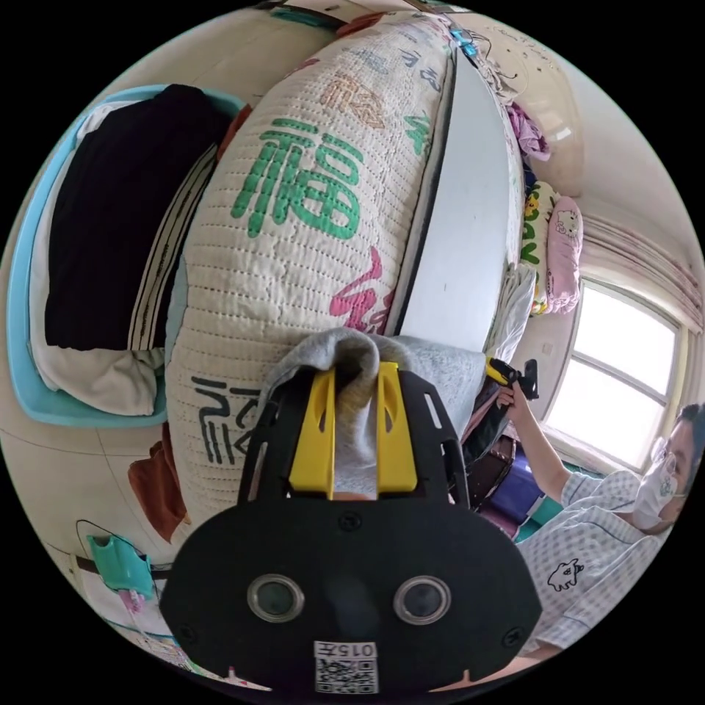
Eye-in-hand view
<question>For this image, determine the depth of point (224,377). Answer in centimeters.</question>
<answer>From the viewpoint of this photo, point (224,377) is 10 cm away.</answer>
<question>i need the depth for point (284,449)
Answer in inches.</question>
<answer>Point (284,449) appears at a camera distance of 3 in.</answer>
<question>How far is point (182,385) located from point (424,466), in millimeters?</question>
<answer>From point (182,385) to point (424,466) it is 133 mm.</answer>
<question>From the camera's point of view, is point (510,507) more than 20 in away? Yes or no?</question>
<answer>yes</answer>
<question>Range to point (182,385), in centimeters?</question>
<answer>Relative to the camera, point (182,385) sits at a depth of 10 cm.</answer>
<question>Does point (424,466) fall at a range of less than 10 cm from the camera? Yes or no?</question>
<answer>yes</answer>
